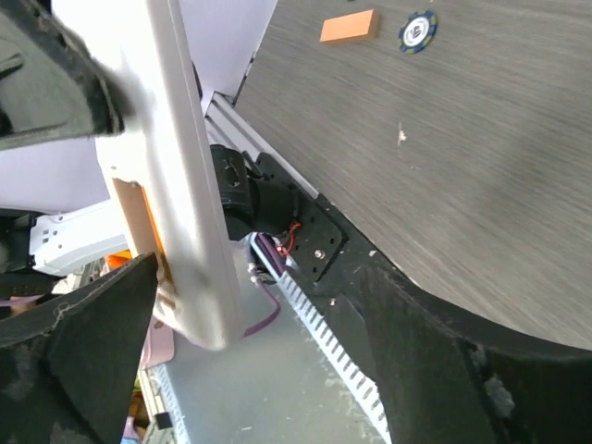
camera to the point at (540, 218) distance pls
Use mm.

around 294 mm

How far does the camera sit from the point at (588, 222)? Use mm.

around 273 mm

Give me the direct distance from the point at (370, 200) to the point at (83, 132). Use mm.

around 332 mm

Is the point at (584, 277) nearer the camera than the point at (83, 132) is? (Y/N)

N

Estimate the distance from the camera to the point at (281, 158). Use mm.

around 531 mm

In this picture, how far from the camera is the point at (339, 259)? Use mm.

around 431 mm

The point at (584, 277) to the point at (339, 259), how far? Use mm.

around 213 mm

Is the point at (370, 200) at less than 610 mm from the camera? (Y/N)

Y

